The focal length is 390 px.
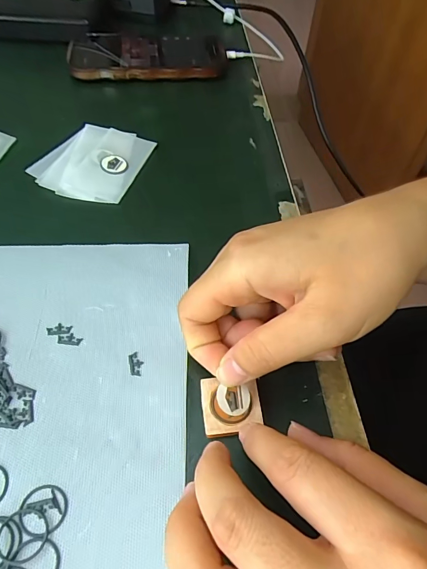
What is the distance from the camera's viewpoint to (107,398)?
0.200 meters

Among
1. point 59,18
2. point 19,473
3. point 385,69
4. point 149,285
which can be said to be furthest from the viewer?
point 385,69

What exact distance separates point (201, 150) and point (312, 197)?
1211 mm

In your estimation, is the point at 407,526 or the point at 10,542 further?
the point at 10,542

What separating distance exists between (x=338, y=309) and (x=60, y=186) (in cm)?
22.4

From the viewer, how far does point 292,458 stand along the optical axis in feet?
0.430

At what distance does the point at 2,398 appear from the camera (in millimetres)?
197

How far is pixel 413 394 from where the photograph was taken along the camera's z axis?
24.0cm

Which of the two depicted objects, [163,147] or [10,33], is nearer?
[163,147]

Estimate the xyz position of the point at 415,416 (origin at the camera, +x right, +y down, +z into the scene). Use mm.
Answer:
(128, 84, 235)

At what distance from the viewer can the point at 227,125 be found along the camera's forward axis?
0.353 meters

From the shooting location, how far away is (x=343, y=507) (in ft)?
0.371

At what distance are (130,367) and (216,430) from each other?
0.058 meters

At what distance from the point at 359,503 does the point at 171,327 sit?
0.447 ft

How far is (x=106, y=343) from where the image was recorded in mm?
218

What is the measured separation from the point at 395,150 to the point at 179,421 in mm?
1293

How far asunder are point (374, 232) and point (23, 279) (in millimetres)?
202

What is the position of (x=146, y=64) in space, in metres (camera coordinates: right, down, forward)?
(-0.063, -0.208, 0.380)

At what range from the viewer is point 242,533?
11.1cm

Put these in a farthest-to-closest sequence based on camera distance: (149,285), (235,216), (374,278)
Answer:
(235,216)
(149,285)
(374,278)

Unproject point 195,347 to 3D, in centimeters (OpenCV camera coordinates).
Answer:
(-0.9, 3.2, 19.5)

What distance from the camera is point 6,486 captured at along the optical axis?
174mm

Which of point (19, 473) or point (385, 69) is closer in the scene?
point (19, 473)
